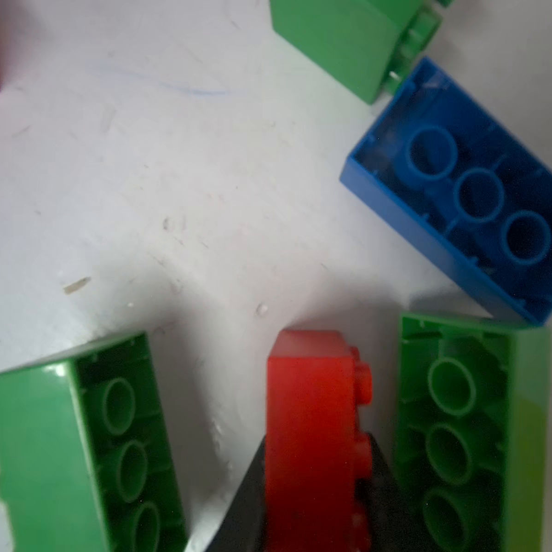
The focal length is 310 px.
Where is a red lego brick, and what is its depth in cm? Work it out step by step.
Pixel: (319, 453)
Edges: (265, 441), (369, 441)
Size in the image = 369 - 265 = 104 px
Physical size ~ 2.5 cm
Depth = focal length * physical size / size in the image = 310 * 2.5 / 104 = 7.5 cm
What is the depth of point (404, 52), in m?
0.076
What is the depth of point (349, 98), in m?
0.099
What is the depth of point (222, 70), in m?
0.097
